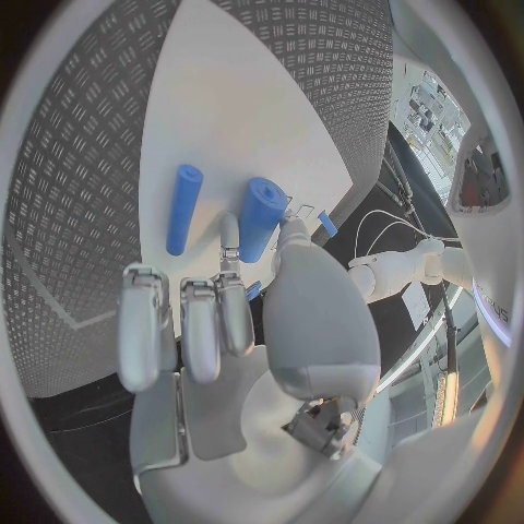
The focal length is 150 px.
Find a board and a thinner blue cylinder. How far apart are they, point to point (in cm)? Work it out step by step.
Board: at (217, 99), depth ≈ 5.4 cm
Thinner blue cylinder: at (182, 206), depth ≈ 7.2 cm
Difference in the image plane ≈ 4.5 cm
Depth difference = 7.2 − 5.4 = 1.8 cm
Total distance = √(difference in the image plane² + depth difference²) = √(4.5² + 1.8²) = 4.8 cm
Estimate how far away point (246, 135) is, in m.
0.079
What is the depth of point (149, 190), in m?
0.065
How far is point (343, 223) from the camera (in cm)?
70.1
